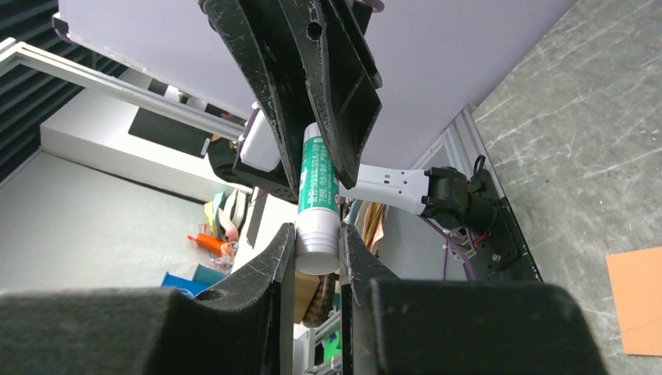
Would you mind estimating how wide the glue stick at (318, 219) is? 0.018 meters, roughly.
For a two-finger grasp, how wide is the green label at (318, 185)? Best guess: 0.015 meters.
